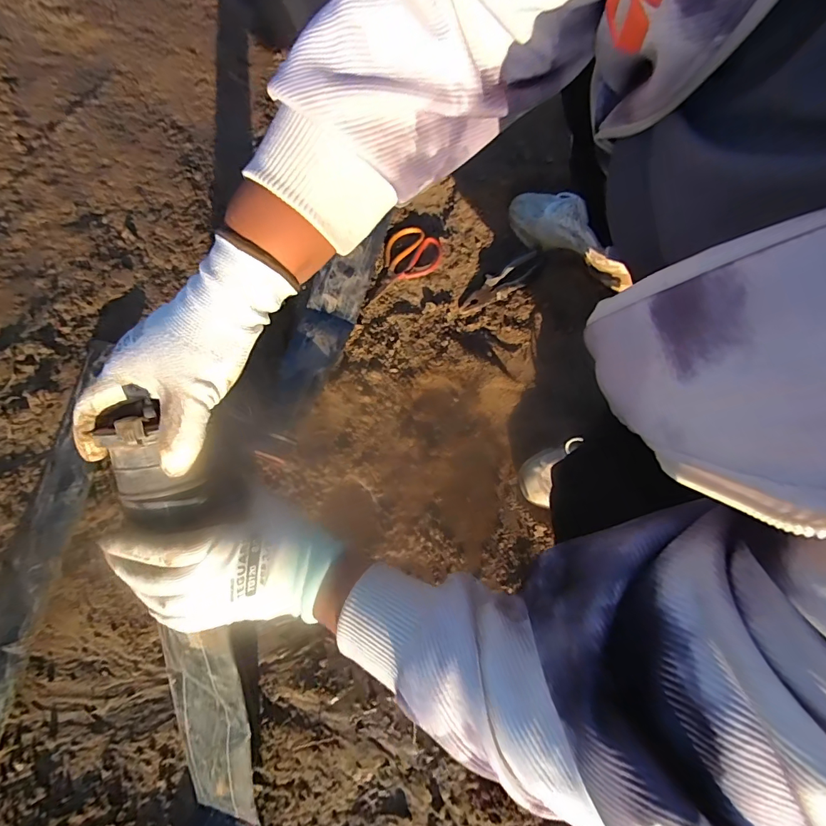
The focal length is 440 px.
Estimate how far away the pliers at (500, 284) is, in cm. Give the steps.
Edges: (459, 309), (541, 257)
True span parallel to the image plane ≈ 18.1 cm
Apparent span = √((541 − 459)² + (309 − 257)²) = 97 px
Distance = focal length × true span / apparent span = 440 × 18.1 / 97 = 82.1 cm
